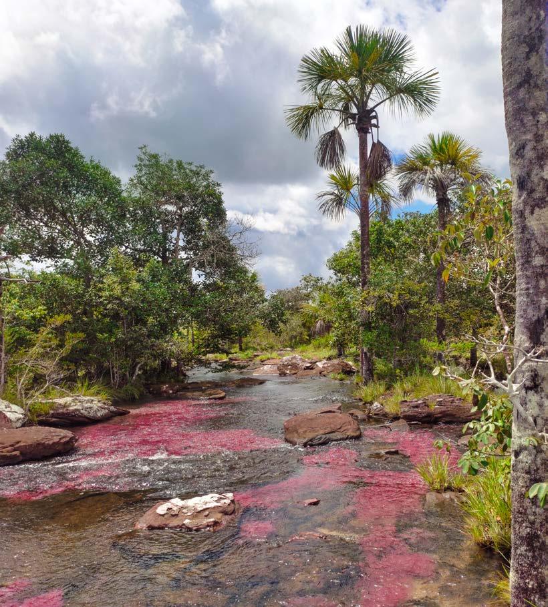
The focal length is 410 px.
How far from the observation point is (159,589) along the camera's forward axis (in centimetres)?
409

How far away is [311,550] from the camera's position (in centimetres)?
476

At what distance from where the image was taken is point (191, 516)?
5629mm

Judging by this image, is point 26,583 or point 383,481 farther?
point 383,481

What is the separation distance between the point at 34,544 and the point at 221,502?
240 cm

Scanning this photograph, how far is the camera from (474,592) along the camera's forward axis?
3.81m

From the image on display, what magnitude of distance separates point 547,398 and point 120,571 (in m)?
4.53

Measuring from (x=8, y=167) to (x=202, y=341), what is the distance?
12.1m

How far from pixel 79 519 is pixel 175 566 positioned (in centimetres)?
221

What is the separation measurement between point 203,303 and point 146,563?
16.8 m

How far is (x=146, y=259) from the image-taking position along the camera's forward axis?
2172 cm

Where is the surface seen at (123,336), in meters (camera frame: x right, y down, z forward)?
(-6.52, 1.42, 17.72)

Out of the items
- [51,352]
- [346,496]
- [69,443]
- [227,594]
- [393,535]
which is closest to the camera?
[227,594]

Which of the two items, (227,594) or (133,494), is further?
(133,494)

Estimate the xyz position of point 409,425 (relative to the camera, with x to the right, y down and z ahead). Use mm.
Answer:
(3654, 3284, 11016)

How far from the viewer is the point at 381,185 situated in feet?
57.3

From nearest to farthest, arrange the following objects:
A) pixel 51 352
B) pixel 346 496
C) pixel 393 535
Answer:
pixel 393 535 < pixel 346 496 < pixel 51 352

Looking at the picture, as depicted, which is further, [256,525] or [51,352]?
[51,352]

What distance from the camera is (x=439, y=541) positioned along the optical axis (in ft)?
15.8

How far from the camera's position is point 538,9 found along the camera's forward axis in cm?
298

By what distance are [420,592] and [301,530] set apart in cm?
178

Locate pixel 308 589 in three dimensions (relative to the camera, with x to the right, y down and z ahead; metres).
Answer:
(0.34, 2.82, 4.01)

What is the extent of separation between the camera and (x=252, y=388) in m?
20.7
